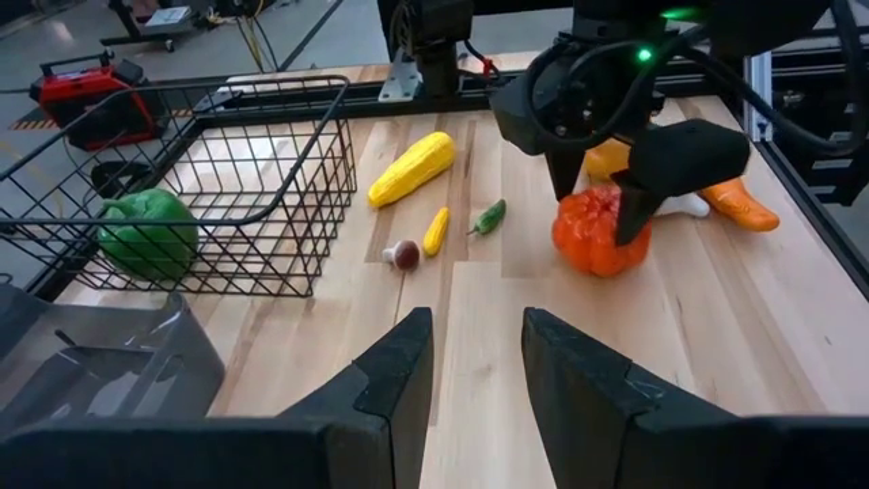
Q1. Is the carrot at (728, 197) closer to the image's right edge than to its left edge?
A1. yes

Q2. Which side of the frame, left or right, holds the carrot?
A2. right

